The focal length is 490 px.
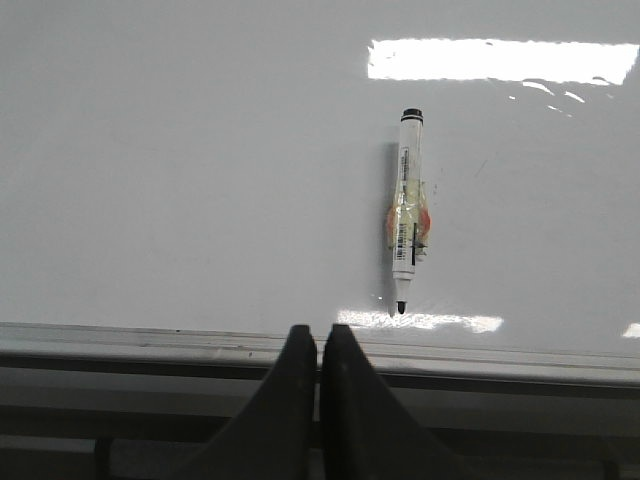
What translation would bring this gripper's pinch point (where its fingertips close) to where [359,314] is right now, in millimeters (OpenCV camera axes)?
(26, 29, 209)

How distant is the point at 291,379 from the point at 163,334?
0.250 m

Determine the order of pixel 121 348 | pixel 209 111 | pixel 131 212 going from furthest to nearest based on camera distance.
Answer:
pixel 209 111 → pixel 131 212 → pixel 121 348

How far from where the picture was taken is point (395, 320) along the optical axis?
0.325m

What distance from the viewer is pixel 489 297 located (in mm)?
331

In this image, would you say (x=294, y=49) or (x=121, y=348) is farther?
(x=294, y=49)

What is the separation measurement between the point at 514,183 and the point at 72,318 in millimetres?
310

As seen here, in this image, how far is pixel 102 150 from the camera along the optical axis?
34.5 cm

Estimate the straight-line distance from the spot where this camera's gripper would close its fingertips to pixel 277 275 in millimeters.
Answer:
214

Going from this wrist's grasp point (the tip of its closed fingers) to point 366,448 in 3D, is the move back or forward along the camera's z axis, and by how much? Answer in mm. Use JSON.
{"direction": "back", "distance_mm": 48}

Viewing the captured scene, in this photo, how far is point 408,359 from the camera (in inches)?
12.53

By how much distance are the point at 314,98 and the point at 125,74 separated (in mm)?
138

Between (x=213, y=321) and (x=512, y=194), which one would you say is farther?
(x=512, y=194)

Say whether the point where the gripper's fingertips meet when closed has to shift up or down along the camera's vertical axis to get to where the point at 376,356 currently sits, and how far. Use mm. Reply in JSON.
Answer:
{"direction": "down", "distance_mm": 55}

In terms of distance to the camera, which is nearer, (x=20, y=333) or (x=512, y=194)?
(x=20, y=333)

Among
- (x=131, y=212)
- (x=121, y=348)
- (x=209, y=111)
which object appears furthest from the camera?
(x=209, y=111)

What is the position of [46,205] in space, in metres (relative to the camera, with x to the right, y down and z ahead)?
(-0.183, -0.010, 0.333)

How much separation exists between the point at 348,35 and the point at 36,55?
9.00 inches

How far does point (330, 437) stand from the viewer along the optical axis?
0.302 ft

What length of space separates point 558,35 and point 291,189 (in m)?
0.240

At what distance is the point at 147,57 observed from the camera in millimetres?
365

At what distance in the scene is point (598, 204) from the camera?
13.81 inches

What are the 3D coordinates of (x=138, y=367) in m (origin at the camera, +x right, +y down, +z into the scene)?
(-0.115, 0.093, 0.313)

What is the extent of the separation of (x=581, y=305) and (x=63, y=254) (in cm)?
34.4

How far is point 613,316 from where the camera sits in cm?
33.2

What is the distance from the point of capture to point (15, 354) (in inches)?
12.07

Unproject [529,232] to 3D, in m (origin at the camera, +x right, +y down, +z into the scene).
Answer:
(0.145, 0.009, 0.344)
